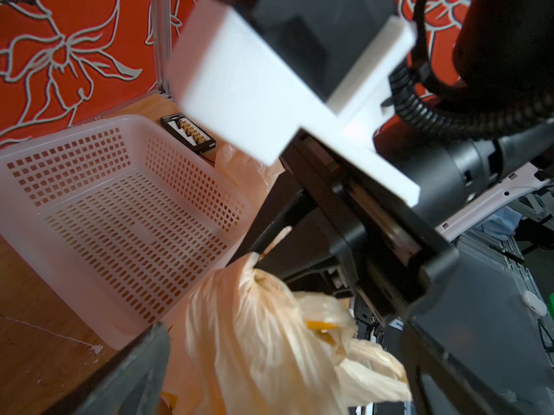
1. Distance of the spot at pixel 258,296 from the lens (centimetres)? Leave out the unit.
10.6
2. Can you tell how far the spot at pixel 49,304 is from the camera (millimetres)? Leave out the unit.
341
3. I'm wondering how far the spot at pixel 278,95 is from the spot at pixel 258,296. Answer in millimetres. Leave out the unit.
80
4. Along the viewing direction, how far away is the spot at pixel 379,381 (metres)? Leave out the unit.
0.102
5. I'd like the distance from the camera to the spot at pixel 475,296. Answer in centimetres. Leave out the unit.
58.7
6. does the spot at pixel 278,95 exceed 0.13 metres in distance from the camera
no
